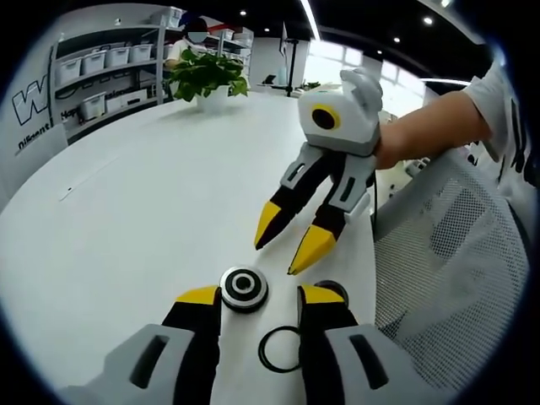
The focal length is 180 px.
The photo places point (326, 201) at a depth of 15 centimetres.
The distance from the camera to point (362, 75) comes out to 11 centimetres.
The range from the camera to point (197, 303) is 8 centimetres.
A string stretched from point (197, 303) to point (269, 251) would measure 12 centimetres.
